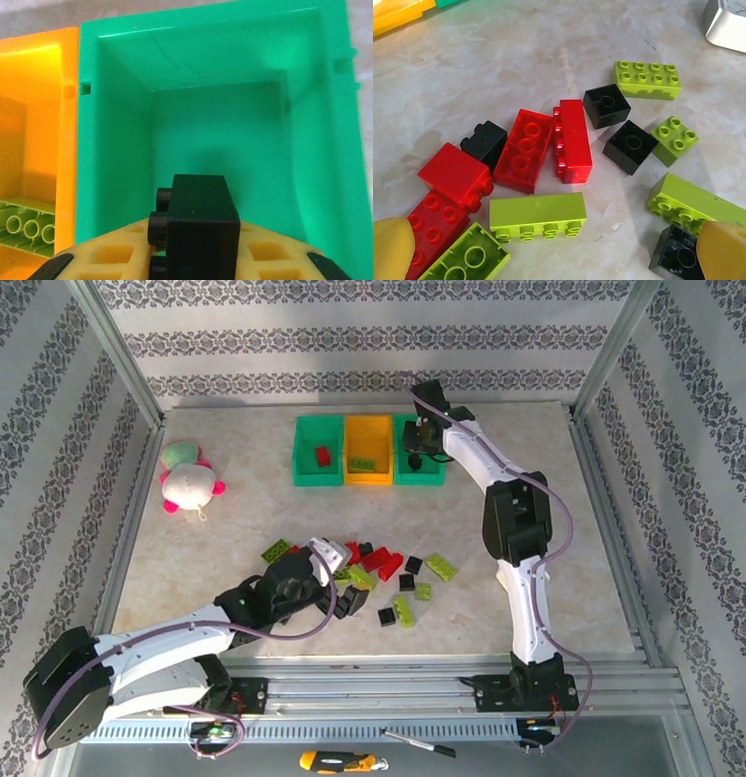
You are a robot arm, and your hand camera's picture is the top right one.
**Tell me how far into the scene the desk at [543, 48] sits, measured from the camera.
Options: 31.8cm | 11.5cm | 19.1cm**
31.8cm

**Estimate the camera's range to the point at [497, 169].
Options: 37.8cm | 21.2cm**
21.2cm

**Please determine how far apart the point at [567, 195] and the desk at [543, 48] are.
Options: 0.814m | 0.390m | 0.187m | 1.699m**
0.187m

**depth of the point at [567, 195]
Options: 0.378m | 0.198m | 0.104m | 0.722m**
0.198m

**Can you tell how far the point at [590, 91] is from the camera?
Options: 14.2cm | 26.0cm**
26.0cm

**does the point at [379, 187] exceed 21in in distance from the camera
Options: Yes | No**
No

